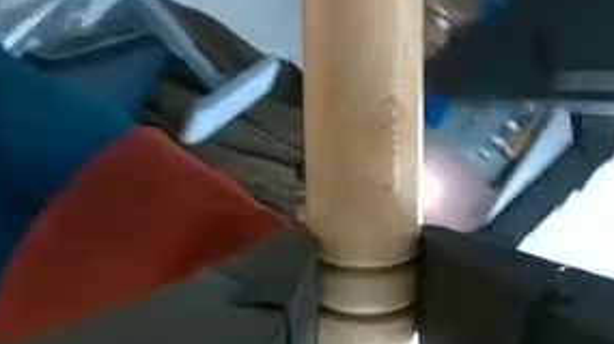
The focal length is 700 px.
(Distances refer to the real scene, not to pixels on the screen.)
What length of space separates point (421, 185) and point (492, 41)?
0.049m

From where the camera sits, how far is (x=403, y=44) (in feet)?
0.311

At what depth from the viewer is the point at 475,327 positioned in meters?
0.079

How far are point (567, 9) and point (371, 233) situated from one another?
0.062 m

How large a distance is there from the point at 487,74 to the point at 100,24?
1403 mm

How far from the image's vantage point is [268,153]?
5.046 feet

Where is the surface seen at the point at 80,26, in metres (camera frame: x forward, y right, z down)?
(1.419, -0.467, -0.301)

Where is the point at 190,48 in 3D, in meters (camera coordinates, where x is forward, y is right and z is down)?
(1.405, -0.237, -0.252)

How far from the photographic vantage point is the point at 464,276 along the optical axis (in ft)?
0.270

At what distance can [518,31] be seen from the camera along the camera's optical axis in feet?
0.439

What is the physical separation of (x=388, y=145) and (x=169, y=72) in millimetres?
1498

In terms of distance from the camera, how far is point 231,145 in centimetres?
156.0

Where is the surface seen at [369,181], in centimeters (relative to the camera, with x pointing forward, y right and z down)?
(9.6, 0.9, 0.1)

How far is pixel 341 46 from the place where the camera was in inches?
3.71

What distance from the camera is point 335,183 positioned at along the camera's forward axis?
9.8cm

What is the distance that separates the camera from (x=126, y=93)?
1.487m
